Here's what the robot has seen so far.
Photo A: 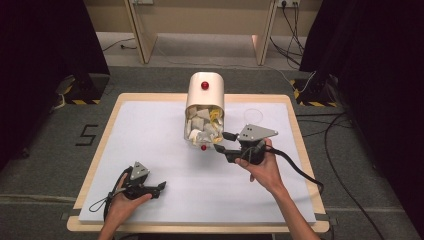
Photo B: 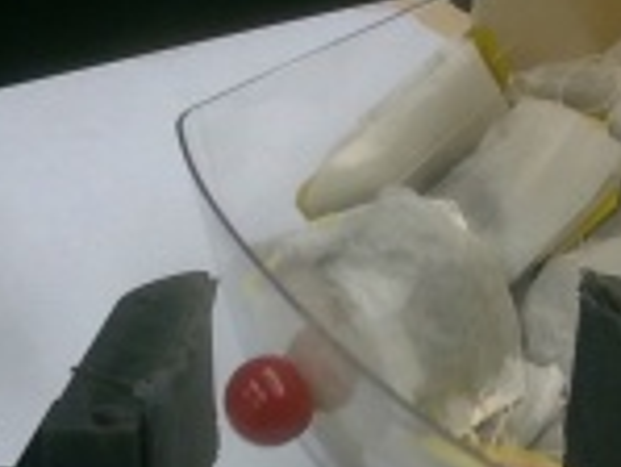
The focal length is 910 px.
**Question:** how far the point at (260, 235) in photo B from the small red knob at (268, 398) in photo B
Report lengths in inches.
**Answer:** around 2.5 inches

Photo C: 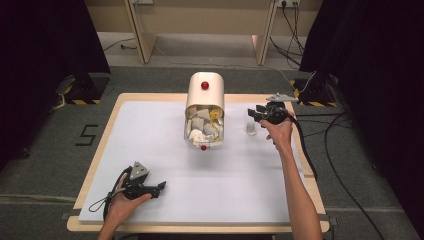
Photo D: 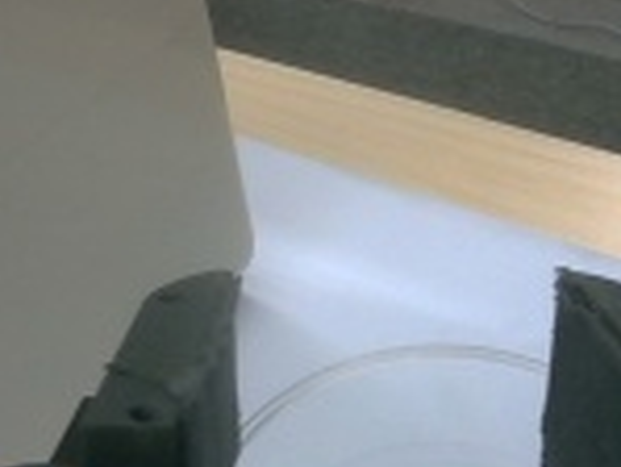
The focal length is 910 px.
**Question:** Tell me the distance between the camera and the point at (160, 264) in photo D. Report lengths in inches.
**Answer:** around 9.2 inches

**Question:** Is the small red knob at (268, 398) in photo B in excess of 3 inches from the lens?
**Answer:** yep

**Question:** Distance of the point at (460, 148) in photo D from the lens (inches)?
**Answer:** around 14.3 inches

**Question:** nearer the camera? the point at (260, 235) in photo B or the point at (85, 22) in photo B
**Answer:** the point at (260, 235) in photo B

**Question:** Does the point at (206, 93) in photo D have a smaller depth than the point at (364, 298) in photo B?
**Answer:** nope

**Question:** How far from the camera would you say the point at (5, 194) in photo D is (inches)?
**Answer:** around 7.2 inches

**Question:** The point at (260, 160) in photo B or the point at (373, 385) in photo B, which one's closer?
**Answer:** the point at (373, 385) in photo B

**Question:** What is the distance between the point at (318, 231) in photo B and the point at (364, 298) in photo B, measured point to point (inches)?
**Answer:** around 0.8 inches

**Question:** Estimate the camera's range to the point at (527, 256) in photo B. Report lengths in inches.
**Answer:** around 8.2 inches

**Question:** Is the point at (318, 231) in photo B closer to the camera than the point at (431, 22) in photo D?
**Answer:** yep

